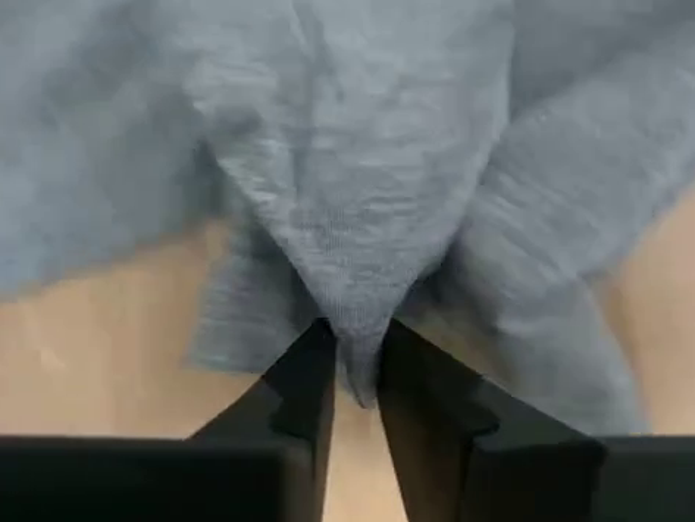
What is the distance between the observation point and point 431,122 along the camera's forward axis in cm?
11.7

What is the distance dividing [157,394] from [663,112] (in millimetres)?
143

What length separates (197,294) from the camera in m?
0.12

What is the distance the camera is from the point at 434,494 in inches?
2.73

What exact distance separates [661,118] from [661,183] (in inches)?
0.59

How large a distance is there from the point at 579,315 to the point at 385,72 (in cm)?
7.4

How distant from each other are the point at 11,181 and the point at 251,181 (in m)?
0.07

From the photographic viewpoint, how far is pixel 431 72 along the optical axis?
11.8 centimetres

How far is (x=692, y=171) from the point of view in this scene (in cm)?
11.8

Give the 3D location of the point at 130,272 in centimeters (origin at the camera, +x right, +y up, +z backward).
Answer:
(-5.9, -0.3, -12.5)

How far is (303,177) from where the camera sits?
115 mm

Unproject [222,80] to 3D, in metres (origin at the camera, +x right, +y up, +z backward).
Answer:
(-0.032, 0.046, -0.118)

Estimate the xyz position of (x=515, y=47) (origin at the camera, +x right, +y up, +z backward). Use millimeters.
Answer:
(42, 53, -121)

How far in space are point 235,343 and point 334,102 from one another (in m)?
0.07

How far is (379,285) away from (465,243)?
0.03m

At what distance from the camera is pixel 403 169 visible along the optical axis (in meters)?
0.12

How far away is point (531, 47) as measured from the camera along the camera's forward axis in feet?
0.40

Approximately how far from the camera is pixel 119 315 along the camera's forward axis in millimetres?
125
